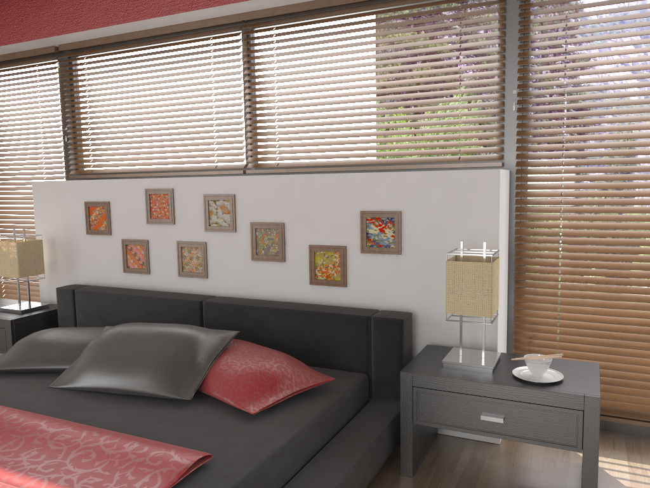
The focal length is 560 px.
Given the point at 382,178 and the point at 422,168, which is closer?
the point at 382,178

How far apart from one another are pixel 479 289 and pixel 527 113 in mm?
955

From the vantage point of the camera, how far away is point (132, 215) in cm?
328

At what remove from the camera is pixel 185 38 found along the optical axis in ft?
11.1

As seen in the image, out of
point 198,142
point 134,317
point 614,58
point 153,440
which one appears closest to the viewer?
point 153,440

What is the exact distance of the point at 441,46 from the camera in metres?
2.75

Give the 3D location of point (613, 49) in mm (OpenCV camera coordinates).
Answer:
(1252, -842, 2443)

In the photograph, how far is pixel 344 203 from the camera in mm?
2692

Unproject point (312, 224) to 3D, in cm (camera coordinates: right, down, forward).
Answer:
(-6, -10, 278)

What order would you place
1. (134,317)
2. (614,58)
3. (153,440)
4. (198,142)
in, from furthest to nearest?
(198,142) → (134,317) → (614,58) → (153,440)

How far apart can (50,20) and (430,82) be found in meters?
2.44

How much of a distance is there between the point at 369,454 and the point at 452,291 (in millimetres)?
690

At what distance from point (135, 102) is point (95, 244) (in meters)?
0.92

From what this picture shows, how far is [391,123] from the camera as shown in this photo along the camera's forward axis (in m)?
2.86

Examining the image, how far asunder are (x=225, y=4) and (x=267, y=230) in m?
1.22

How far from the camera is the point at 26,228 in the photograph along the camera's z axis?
13.4 ft

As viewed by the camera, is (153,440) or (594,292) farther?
(594,292)

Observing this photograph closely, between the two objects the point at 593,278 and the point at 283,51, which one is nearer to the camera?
the point at 593,278

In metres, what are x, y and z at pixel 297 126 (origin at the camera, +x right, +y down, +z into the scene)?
(-0.15, -0.64, 3.06)

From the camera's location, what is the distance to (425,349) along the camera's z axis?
8.08ft

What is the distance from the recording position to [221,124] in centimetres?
327

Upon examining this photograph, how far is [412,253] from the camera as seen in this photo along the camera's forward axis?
2.57 m

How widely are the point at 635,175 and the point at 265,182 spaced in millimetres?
1695
